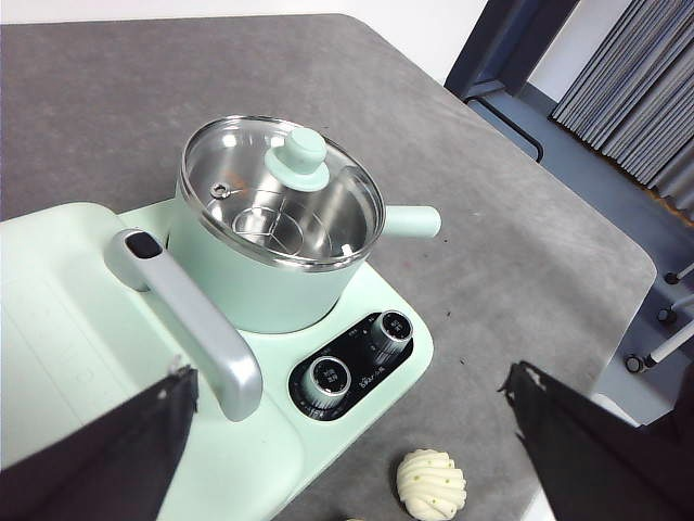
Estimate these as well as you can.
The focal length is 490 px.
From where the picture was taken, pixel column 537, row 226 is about seventy-seven centimetres away.
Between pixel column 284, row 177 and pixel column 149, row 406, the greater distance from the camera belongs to pixel column 284, row 177.
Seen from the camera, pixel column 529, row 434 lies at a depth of eleven centimetres.
